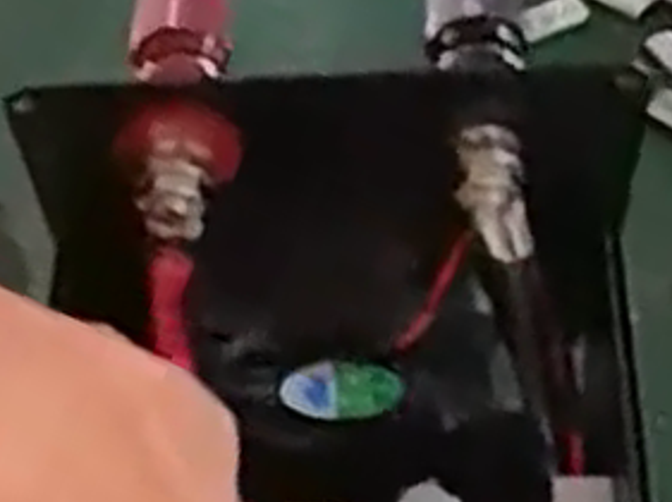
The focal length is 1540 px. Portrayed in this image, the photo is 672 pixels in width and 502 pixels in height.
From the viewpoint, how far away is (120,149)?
9.30 inches

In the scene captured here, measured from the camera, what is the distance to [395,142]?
9.12 inches

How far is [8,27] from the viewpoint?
44.6cm

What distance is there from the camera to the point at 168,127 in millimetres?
234

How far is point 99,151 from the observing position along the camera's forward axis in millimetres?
237

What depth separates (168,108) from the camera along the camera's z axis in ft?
0.766

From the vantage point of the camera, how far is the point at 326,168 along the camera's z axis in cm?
23.9

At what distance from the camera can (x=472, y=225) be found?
0.239 meters

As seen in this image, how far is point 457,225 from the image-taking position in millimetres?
238
